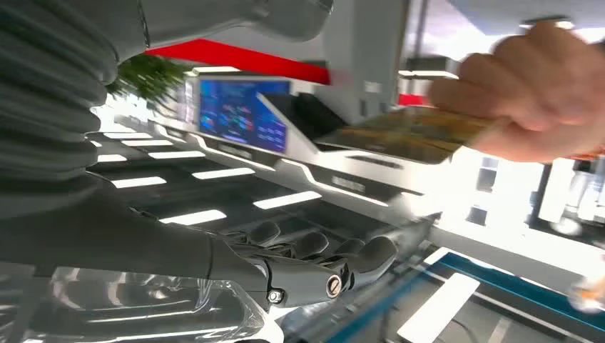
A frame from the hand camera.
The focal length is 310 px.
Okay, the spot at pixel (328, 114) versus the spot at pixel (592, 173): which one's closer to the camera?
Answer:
the spot at pixel (328, 114)
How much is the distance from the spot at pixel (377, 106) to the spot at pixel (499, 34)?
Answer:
3478 millimeters
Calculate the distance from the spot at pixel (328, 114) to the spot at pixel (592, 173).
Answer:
1358 millimeters
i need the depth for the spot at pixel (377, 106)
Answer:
941 millimeters
